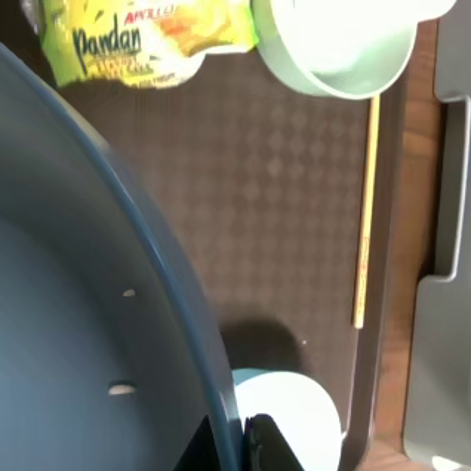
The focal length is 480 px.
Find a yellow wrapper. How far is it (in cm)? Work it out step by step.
Location: (137, 43)
Edge pixels: (42, 43), (255, 43)
Size in pixels = 255 - 42 = 213 px
Real size ≈ 12.4 cm
Distance from the camera = focal length · real size / size in pixels = 480 · 12.4 / 213 = 27.9 cm
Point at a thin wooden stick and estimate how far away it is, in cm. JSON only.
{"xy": [371, 162], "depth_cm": 37.1}
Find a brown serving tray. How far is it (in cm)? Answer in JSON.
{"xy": [243, 150], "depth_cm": 32.1}
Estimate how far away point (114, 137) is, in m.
0.28
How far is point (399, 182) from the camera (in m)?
0.39
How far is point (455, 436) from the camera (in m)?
0.39
